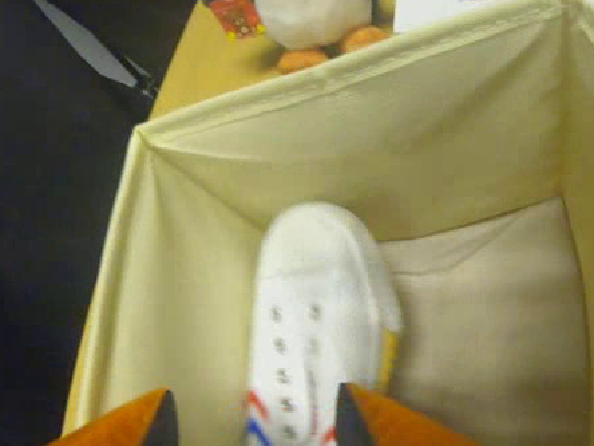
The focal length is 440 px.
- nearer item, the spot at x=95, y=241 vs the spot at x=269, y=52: spot at x=269, y=52
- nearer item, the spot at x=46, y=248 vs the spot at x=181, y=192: spot at x=181, y=192
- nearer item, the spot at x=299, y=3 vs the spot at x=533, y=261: spot at x=533, y=261
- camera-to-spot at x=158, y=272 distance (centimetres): 18.1
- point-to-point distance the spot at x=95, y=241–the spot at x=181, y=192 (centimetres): 67.7
